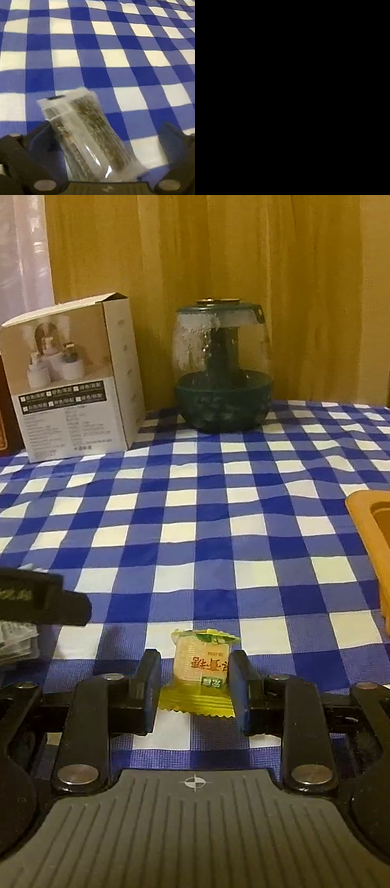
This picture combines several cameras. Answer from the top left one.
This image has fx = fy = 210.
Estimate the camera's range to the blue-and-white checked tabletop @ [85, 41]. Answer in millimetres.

241 mm.

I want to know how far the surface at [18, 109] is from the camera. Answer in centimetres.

17 cm.

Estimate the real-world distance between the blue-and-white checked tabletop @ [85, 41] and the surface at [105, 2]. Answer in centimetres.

11 cm.

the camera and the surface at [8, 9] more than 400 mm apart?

No.

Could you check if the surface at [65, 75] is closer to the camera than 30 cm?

Yes.

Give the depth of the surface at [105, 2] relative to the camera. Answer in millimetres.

306 mm.

